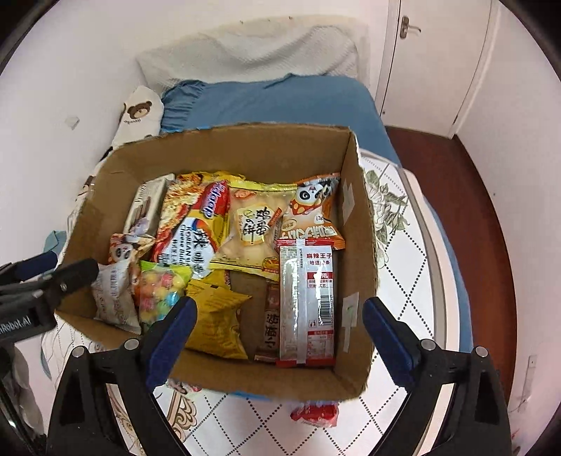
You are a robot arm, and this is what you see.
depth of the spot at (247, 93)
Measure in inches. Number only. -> 41.8
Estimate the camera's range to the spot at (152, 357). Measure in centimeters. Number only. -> 5.9
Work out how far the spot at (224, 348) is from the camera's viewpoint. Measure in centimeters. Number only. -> 19.0
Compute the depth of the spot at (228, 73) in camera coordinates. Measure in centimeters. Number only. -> 111.3
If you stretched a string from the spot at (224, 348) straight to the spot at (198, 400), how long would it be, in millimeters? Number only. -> 110
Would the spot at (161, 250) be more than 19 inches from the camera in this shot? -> No
